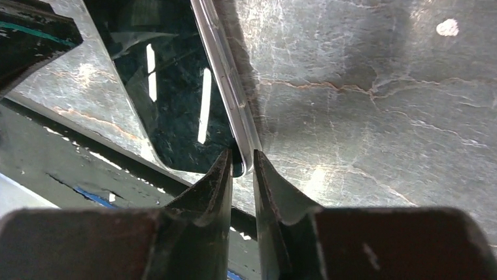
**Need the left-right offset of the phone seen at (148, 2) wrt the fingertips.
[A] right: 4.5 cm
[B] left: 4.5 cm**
B

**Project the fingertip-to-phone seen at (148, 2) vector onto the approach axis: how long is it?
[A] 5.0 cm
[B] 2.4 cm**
A

